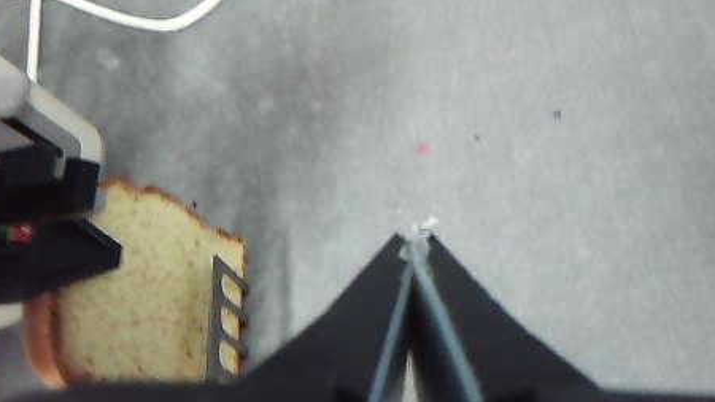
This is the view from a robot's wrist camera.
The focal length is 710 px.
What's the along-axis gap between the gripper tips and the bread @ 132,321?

approx. 6.5 inches

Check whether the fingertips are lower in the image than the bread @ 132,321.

no

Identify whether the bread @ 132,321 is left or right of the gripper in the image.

left

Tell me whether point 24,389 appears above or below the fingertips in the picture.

below

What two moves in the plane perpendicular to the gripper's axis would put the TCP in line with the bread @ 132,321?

5.4 inches to the left, 5.7 inches down

